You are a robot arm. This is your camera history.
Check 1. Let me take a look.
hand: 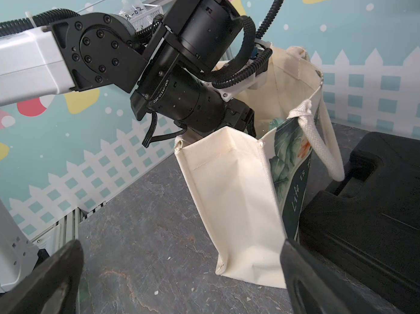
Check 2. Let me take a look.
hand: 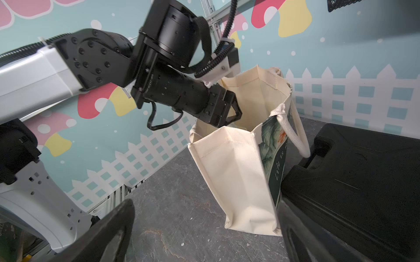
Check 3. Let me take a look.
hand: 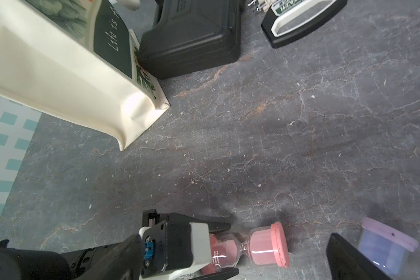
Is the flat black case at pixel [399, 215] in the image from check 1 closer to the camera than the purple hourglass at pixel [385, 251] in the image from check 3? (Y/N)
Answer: N.
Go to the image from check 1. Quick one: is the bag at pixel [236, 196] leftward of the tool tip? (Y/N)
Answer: N.
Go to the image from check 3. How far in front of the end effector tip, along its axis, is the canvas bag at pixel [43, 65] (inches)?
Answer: 7.7 inches.
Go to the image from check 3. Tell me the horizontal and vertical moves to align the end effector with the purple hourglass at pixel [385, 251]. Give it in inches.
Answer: Right 5.3 inches, then down 2.8 inches.
